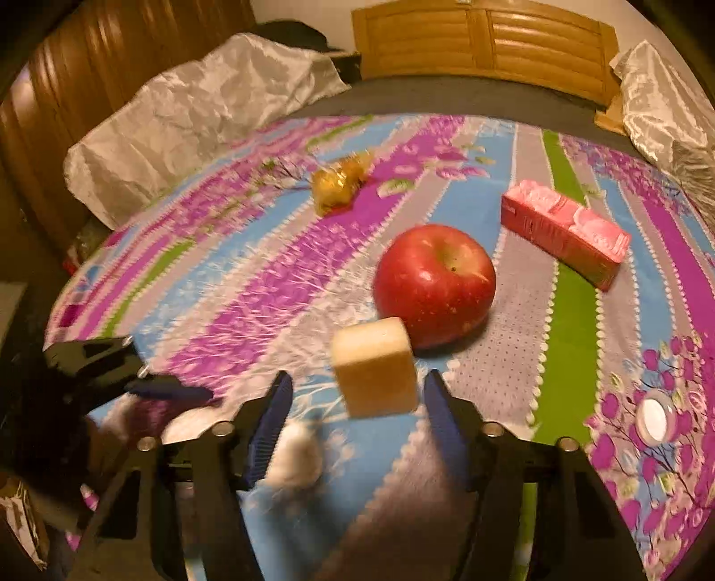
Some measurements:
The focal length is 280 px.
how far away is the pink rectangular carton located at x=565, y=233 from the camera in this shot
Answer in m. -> 0.163 metres
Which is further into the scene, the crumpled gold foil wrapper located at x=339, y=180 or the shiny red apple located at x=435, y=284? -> the crumpled gold foil wrapper
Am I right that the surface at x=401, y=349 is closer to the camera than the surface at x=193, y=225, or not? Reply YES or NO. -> YES
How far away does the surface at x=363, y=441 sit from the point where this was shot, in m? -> 0.132 metres
